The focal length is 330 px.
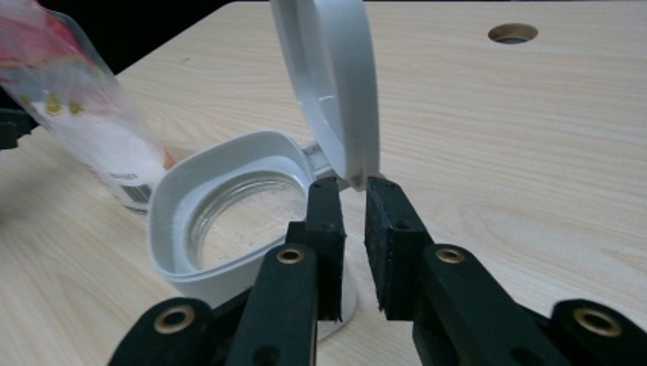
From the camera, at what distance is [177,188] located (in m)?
0.186

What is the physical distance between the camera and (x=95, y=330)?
233mm

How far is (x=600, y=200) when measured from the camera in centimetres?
21.6

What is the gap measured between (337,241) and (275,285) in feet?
0.067

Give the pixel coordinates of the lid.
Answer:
(325, 78)

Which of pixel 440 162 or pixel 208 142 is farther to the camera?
pixel 208 142

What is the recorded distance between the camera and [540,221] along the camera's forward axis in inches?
8.46

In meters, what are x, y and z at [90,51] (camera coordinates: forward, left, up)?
(0.184, 0.130, 0.074)

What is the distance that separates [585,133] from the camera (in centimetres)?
25.5

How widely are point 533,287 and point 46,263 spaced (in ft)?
1.235

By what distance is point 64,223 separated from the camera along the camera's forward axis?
0.319m

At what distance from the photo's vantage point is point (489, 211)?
0.229 metres

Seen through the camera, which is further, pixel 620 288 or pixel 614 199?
pixel 614 199

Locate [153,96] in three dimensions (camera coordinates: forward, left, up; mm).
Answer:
(461, 237, 120)

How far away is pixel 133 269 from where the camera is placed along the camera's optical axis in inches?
10.31

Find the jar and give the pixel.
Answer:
[231, 214]

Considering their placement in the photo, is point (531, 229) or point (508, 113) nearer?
point (531, 229)

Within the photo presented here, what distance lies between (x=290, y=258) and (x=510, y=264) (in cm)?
18.1

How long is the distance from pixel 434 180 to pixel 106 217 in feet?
0.978
